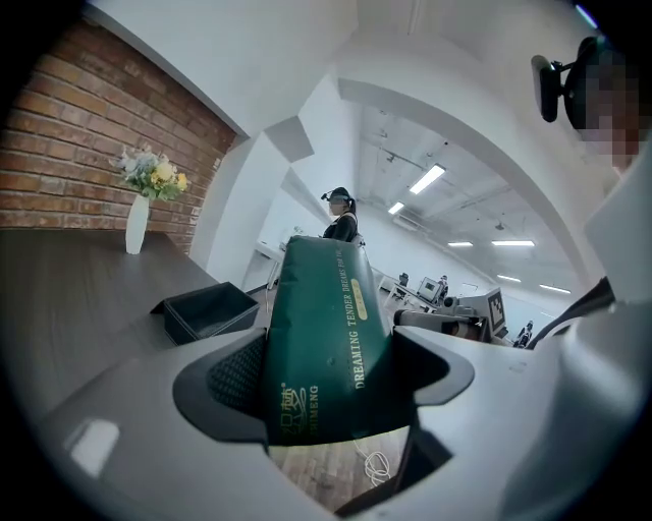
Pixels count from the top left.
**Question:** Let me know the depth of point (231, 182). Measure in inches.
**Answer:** approximately 27.7 in

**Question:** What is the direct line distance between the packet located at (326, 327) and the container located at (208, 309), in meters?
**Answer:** approximately 0.410 m

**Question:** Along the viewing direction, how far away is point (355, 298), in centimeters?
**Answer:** approximately 10.9 cm

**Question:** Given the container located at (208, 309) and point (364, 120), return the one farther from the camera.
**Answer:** point (364, 120)

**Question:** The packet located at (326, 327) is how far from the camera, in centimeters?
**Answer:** approximately 9.9 cm

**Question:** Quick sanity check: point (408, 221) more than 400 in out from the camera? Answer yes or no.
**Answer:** no

